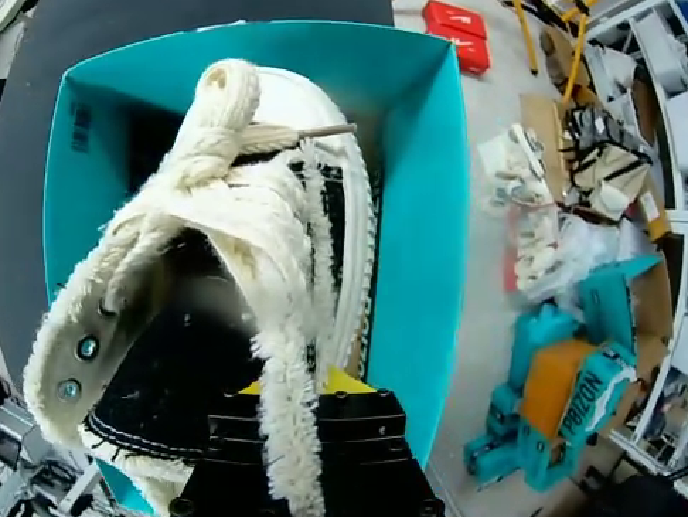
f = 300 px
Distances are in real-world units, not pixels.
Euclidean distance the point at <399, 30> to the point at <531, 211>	124.8 centimeters
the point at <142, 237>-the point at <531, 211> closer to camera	the point at <142, 237>
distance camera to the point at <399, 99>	24.0 centimeters
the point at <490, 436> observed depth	124.2 centimeters
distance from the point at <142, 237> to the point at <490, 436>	172.9 centimeters
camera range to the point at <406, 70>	19.6 centimeters
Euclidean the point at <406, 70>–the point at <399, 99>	4.5 centimeters
